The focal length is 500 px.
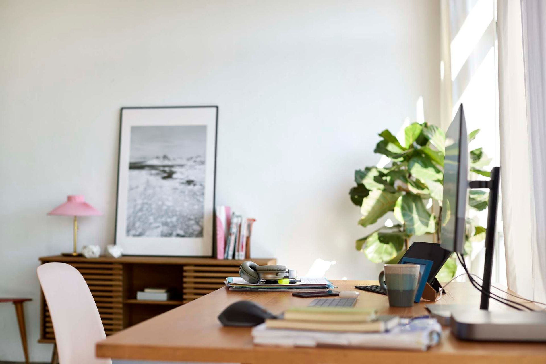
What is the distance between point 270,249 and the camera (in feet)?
13.1

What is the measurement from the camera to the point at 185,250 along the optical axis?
13.3ft

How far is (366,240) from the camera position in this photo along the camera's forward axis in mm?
3457

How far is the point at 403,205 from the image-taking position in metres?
3.25

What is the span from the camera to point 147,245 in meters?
4.10

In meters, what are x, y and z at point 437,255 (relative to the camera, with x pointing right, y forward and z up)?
(0.53, 1.61, -0.24)

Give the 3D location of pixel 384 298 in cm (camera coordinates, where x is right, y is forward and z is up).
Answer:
(35, 157, -37)

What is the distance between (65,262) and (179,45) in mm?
1998

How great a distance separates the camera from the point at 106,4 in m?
4.43

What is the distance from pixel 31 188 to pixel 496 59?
3819 mm

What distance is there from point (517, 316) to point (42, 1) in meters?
4.77

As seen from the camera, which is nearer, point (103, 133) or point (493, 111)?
point (493, 111)

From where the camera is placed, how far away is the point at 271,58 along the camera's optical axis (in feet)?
13.6

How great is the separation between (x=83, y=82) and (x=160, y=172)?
3.60 ft

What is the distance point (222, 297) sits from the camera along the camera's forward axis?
156 cm

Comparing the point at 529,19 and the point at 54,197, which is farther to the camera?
the point at 54,197

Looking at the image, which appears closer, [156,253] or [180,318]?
[180,318]

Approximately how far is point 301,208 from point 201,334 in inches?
118

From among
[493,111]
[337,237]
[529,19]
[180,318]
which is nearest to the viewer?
[180,318]

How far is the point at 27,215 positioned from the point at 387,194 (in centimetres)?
306

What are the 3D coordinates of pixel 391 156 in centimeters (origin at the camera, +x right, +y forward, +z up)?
(81, 342, 17)

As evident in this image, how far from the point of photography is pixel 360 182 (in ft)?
11.6

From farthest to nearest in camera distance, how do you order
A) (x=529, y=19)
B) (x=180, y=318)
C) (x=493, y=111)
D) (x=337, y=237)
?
1. (x=337, y=237)
2. (x=493, y=111)
3. (x=529, y=19)
4. (x=180, y=318)
